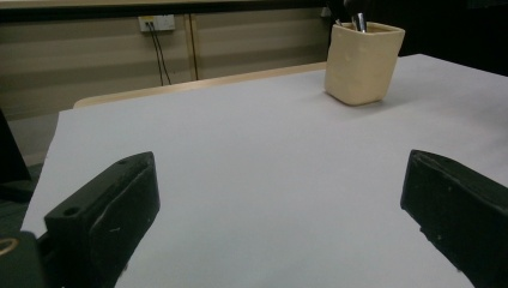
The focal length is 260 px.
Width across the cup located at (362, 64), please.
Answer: Approx. 0.098 m
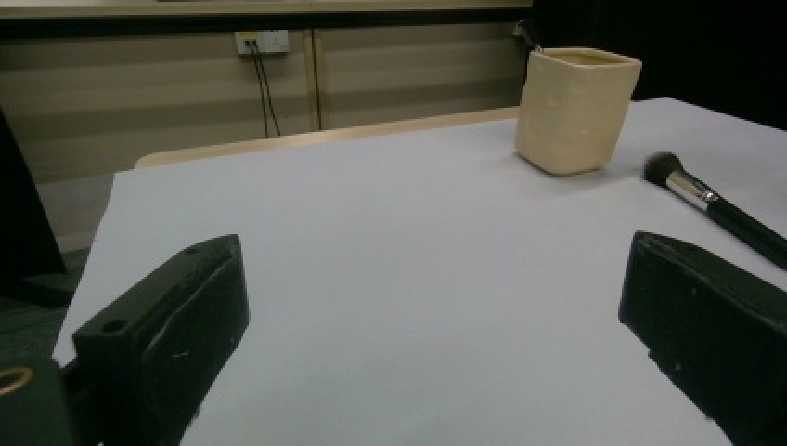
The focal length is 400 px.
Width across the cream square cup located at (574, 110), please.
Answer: Approx. 0.099 m
